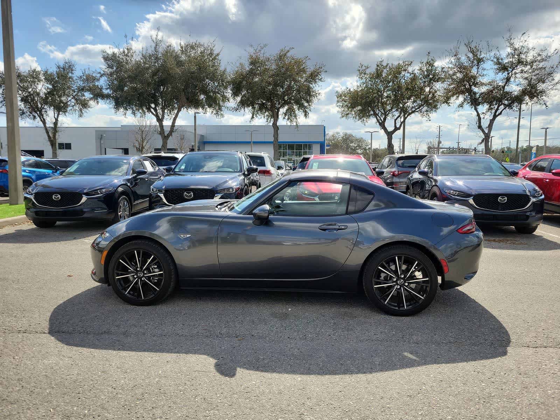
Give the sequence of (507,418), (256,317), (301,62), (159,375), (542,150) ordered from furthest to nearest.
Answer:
(542,150), (301,62), (256,317), (159,375), (507,418)

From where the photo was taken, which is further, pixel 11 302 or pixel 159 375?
pixel 11 302

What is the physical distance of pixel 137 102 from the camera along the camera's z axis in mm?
32312

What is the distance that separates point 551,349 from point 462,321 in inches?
30.0

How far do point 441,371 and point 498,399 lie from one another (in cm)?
43

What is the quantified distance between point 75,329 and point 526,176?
1140 cm

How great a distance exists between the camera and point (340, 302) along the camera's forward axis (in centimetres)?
463

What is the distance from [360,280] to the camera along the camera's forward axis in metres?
4.32

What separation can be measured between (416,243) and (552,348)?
137 cm

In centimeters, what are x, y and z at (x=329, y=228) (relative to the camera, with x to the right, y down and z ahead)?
(48, 18, 425)

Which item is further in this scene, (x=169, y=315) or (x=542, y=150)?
(x=542, y=150)

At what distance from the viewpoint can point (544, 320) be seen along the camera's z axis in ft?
13.6

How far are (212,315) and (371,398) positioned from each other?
6.34 ft

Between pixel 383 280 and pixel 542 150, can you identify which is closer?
pixel 383 280

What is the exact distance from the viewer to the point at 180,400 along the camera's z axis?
273 centimetres

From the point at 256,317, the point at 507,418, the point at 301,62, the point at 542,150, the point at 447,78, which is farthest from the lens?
the point at 542,150

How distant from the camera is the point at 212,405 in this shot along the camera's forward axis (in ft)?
8.79

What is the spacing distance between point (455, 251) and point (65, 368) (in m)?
3.48

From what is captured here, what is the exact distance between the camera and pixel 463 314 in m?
4.32

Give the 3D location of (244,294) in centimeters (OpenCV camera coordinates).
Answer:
(-40, 94, 491)

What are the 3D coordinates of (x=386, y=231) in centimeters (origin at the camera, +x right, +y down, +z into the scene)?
(102, 21, 420)

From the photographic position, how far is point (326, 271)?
4.25 m

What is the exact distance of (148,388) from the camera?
9.41ft
